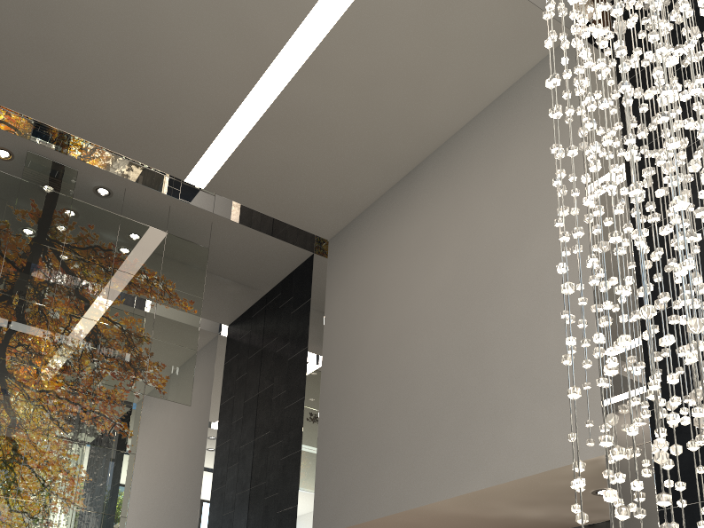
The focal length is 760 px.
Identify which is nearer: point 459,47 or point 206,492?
point 459,47

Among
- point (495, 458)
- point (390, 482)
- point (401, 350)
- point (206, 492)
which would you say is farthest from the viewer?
point (206, 492)

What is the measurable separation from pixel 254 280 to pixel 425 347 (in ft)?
11.0

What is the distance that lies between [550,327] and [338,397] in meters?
2.55

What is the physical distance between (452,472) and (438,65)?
3055mm

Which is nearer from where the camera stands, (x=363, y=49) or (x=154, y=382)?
(x=363, y=49)

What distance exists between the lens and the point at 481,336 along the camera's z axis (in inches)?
220

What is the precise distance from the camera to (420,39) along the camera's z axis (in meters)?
6.04

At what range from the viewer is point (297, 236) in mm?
8187

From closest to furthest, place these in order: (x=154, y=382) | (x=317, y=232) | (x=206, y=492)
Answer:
(x=154, y=382), (x=206, y=492), (x=317, y=232)

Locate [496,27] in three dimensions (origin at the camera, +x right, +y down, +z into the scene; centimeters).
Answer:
(101, -161, 594)

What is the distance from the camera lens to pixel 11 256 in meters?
6.63

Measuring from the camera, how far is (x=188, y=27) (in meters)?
6.01

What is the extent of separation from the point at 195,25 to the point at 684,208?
4463 millimetres

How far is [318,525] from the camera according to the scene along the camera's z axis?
6.53m

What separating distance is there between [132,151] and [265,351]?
268 cm

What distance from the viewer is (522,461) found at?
4.79 meters

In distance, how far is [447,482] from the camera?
5.31m

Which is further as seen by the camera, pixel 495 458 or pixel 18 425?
pixel 18 425

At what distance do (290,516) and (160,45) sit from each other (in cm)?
414

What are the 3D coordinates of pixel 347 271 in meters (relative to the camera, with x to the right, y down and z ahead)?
(-0.05, 0.08, 7.66)

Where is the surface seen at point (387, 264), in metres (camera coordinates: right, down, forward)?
(0.32, 0.02, 7.04)

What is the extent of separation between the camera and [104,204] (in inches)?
309
